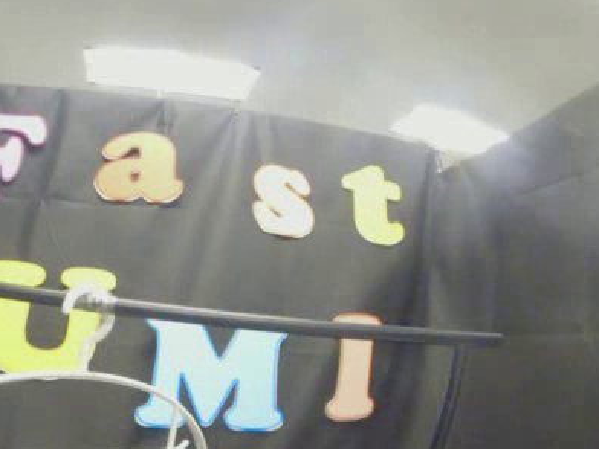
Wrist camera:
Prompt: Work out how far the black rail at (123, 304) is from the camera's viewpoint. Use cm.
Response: approximately 44 centimeters

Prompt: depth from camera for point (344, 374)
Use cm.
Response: approximately 124 centimeters

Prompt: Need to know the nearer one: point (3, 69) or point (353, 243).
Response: point (353, 243)

